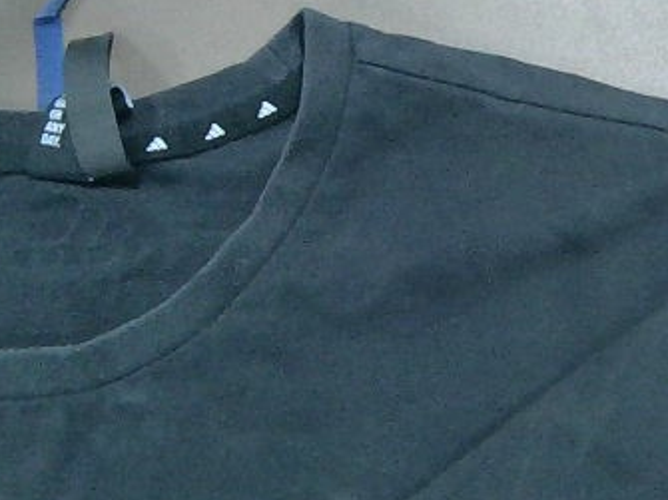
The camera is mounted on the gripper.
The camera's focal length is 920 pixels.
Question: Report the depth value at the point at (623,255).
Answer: About 0.29 meters from the camera.

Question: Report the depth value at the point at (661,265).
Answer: About 0.29 meters from the camera.

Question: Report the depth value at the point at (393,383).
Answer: About 0.29 meters from the camera.

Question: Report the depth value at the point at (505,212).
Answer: About 0.30 meters from the camera.

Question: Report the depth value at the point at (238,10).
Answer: About 0.33 meters from the camera.

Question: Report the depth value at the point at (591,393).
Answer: About 0.28 meters from the camera.

